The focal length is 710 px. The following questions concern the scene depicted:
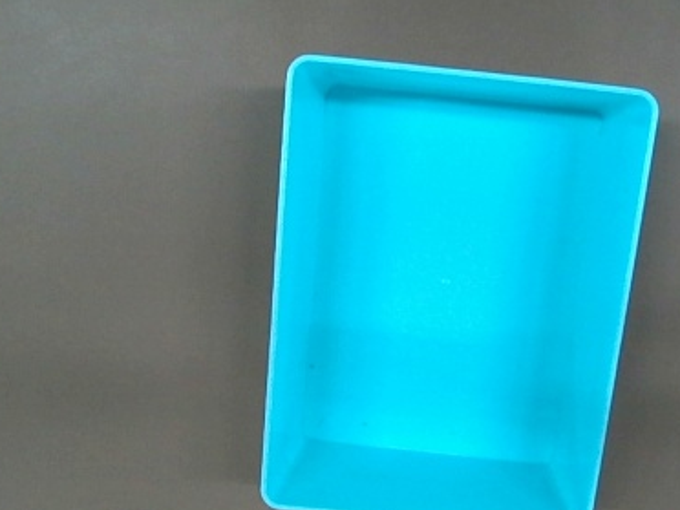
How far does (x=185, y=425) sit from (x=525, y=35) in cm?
42.5

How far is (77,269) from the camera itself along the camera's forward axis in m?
0.610

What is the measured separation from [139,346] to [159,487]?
12.8 centimetres

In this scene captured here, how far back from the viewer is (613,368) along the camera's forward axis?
0.457 meters

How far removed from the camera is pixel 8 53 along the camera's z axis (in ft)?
1.934

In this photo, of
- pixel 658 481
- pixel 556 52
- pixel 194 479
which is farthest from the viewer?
pixel 194 479

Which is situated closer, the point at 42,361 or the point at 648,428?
the point at 648,428

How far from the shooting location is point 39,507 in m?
0.649

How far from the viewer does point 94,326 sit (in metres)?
0.616

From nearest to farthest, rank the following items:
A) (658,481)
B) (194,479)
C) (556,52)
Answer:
(556,52) → (658,481) → (194,479)

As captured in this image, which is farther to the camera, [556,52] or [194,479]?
[194,479]

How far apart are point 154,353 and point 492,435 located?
29.3 cm

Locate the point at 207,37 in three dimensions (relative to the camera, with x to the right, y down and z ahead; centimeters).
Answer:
(-10.1, -16.8, 56.7)

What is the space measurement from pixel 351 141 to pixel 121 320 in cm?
24.5

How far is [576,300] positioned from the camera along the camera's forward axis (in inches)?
20.97

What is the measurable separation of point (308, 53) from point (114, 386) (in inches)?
12.70

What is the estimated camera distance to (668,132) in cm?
52.8

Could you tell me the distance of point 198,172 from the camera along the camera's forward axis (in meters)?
0.584

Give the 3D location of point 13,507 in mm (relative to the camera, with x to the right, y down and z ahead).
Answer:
(-288, 225, 652)

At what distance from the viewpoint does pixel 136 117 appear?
584 millimetres

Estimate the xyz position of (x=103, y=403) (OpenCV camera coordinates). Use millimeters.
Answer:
(-201, 128, 626)

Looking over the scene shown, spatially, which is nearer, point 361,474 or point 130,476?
point 361,474

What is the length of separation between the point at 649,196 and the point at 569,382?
16.0 centimetres
